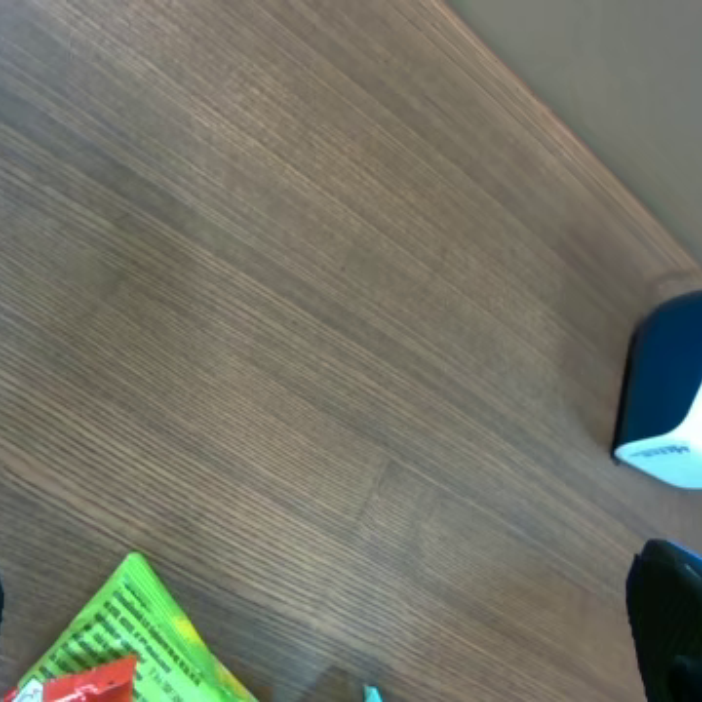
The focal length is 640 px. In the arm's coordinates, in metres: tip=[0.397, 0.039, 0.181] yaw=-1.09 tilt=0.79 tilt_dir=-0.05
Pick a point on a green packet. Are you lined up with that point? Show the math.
Green packet: pixel (131, 621)
Spot straight below the gripper: (98, 514)
Offset right in the picture ≈ 0.009 m
Offset up in the picture ≈ -0.037 m
Picture right, in the arm's axes = (cos(yaw), sin(yaw)) = (cos(-1.09), sin(-1.09)) = (0.462, -0.887)
Picture up, in the arm's axes = (-sin(yaw), cos(yaw)) = (0.887, 0.462)
Move = offset right × picture right + offset up × picture up = 0.009 × (0.462, -0.887) + (-0.037) × (0.887, 0.462) = (-0.029, -0.025) m
New position = tip + move = (0.397, 0.039) + (-0.029, -0.025) = (0.368, 0.014) m
Length of the move = √((-0.029)² + (-0.025)²) = 0.038 m
Lined up (within 0.02 m)? 0.038 ≥ 0.02, so no
